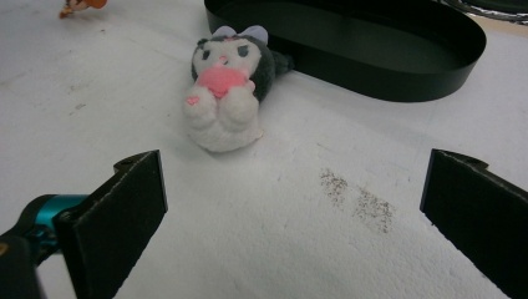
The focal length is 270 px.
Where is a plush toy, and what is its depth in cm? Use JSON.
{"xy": [227, 87], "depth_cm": 16.6}
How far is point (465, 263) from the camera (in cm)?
14.4
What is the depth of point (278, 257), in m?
0.15
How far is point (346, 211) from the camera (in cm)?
16.6
